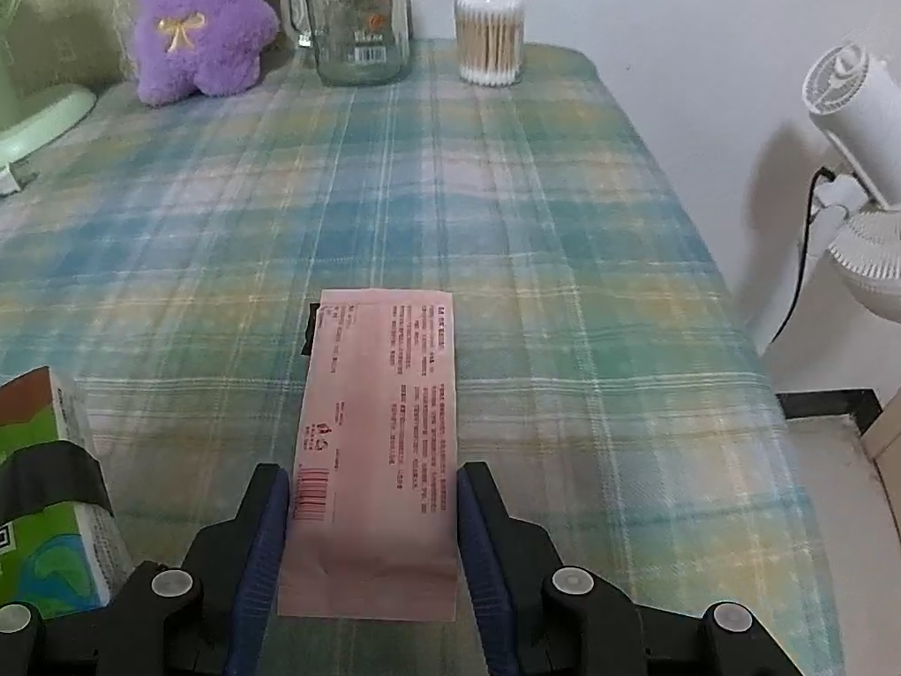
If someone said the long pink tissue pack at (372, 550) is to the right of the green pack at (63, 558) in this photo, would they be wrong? no
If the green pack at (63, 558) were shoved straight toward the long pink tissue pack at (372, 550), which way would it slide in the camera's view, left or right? right
